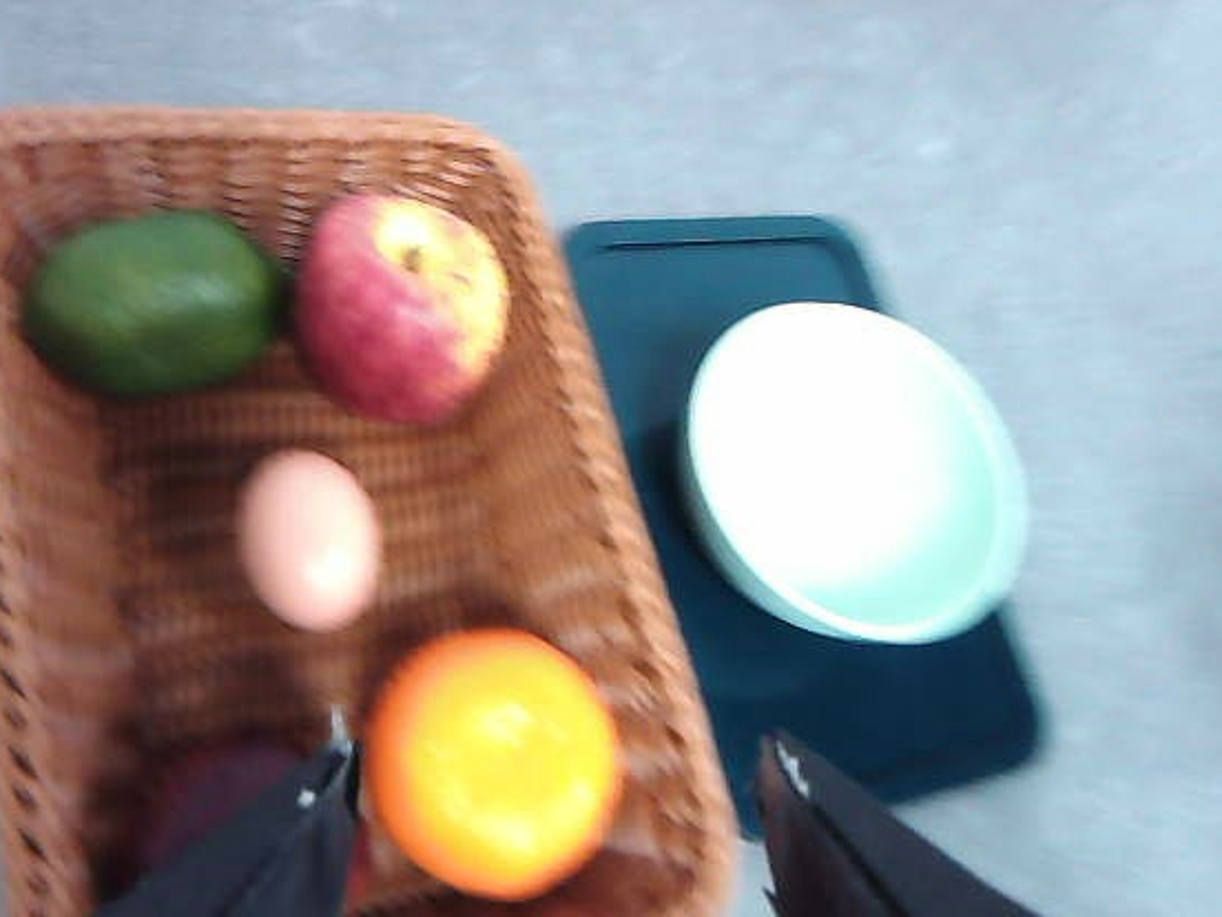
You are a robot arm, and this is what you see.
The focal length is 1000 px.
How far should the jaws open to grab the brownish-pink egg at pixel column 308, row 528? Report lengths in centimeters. 4.4 centimeters
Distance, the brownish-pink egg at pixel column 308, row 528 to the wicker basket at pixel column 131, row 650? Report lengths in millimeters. 70 millimeters
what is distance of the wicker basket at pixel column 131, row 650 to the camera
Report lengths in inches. 12.8 inches
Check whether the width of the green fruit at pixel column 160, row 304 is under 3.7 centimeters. no
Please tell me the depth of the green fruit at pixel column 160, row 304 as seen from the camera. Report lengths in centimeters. 31.4 centimeters
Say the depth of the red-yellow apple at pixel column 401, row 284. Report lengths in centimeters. 32.1 centimeters
